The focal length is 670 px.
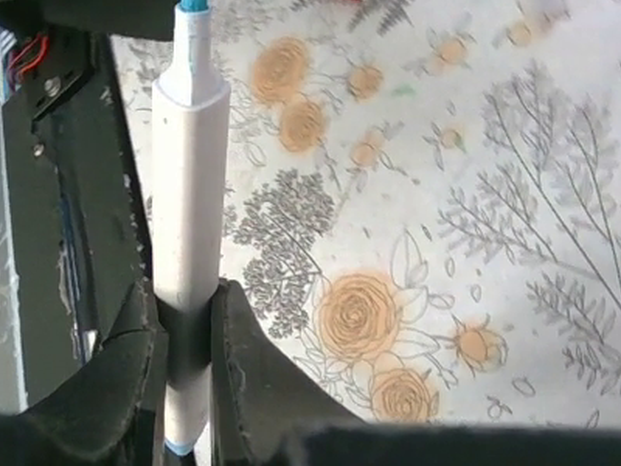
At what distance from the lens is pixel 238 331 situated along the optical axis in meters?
0.111

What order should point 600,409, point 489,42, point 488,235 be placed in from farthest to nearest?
point 489,42
point 488,235
point 600,409

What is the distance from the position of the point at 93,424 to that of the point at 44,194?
427 mm

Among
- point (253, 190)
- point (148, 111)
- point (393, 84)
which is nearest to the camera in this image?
point (393, 84)

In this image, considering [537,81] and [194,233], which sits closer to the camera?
[194,233]

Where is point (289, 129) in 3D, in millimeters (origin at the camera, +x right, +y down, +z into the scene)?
(-12, -55, 357)

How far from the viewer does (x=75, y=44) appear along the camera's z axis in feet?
1.575

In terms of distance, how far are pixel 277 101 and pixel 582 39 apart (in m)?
0.150

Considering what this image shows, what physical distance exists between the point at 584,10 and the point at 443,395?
0.165 m

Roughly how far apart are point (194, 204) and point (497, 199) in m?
0.203

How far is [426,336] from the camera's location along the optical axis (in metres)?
0.290

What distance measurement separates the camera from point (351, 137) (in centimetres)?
33.5

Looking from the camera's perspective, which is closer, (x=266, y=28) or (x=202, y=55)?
(x=202, y=55)

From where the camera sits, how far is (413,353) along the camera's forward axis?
0.290 meters

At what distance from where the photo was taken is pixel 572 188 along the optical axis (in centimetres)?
27.4

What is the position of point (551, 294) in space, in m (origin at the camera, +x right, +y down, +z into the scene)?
(0.088, 0.023, 0.268)

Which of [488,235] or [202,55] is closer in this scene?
[202,55]

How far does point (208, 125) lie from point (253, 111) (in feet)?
0.907

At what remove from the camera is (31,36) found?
513mm

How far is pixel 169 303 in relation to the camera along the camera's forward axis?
119mm

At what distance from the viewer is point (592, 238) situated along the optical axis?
26.6 cm

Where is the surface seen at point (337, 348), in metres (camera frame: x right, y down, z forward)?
(0.011, 0.052, 0.310)

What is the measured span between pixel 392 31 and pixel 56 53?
0.936 ft
